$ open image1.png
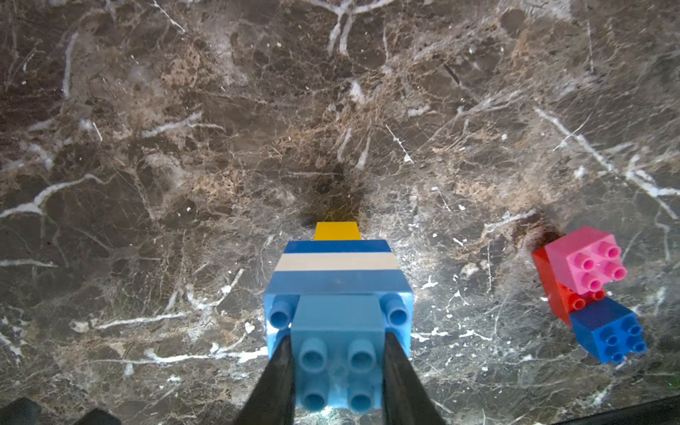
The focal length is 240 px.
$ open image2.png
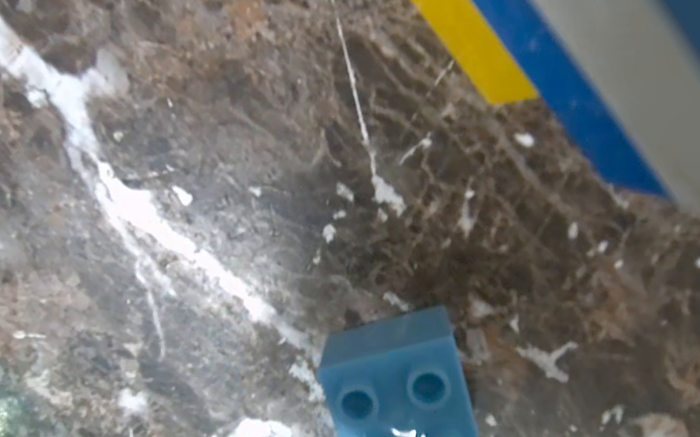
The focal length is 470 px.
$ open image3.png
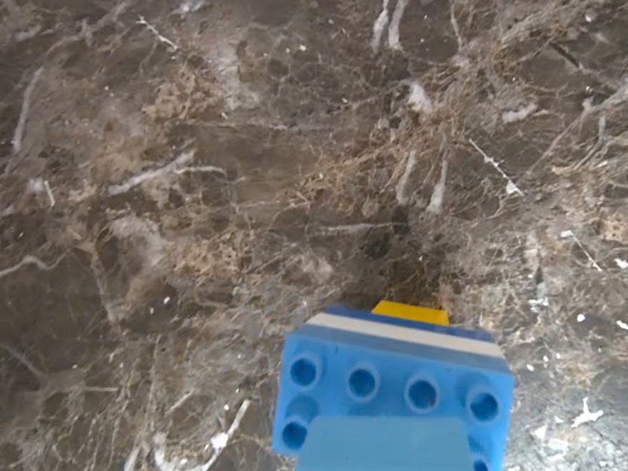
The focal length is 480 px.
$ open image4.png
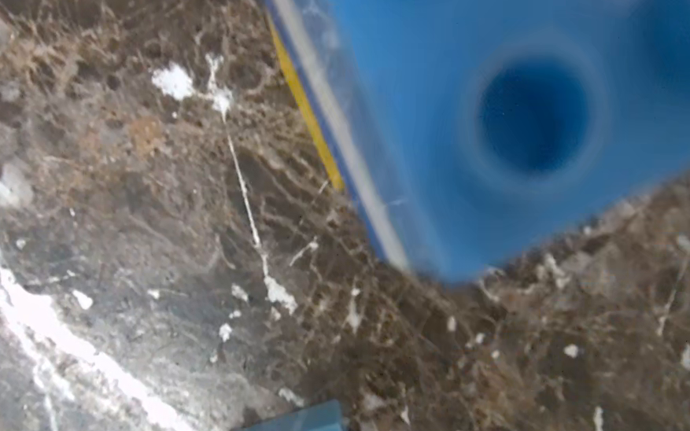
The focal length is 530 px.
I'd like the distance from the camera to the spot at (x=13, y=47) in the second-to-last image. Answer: approx. 0.272 m
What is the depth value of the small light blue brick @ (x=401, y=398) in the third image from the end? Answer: approx. 0.106 m
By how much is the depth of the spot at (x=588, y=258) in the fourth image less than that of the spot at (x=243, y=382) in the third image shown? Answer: 0.100 m
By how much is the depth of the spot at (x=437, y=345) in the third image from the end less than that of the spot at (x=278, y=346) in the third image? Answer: 0.133 m
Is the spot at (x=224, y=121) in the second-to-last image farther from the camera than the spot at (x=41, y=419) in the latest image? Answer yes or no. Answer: yes
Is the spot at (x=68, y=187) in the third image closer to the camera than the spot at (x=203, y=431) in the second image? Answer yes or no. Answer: no
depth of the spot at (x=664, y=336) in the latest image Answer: approx. 0.140 m
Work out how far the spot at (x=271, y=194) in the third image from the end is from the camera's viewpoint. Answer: approx. 0.119 m
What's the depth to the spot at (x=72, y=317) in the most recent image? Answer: approx. 0.133 m
